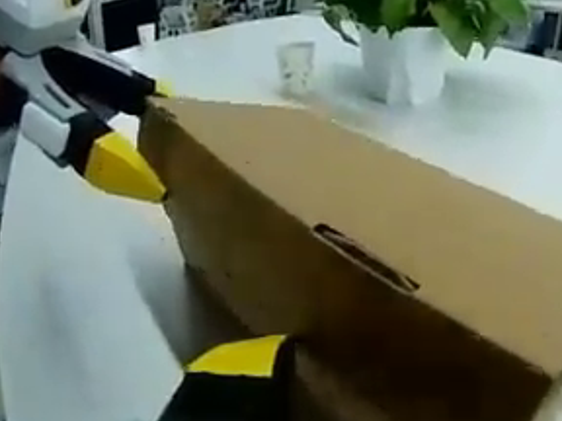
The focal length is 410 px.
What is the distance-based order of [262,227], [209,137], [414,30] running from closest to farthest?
[262,227] < [209,137] < [414,30]

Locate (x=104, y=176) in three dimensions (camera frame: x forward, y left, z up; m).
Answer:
(0.206, 0.097, 0.014)

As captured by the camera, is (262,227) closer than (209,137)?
Yes

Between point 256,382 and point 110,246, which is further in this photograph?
point 110,246

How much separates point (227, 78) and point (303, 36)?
1.577 ft

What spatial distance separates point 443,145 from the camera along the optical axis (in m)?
0.482

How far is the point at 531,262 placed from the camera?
103mm

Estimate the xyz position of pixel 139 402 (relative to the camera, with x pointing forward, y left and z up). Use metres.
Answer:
(0.244, 0.104, -0.125)

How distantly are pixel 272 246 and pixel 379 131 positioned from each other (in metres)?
0.431

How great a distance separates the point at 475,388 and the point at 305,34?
1.318m

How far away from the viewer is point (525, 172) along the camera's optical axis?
1.318ft

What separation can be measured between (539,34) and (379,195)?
410.6cm

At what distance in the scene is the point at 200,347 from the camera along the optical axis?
27.9cm

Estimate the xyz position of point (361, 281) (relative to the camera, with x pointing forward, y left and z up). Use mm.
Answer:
(104, -20, -18)

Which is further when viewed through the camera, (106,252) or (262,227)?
(106,252)

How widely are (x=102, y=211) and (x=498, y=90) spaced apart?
0.670 m

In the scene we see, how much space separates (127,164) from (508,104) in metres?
0.608

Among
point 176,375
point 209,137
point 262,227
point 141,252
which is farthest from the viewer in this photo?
point 141,252

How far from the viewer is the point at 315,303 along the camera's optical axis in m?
0.125

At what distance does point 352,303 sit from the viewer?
10.9cm

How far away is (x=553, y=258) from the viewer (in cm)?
10.3

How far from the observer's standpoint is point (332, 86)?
0.725 meters

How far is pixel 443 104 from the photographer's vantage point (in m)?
0.606
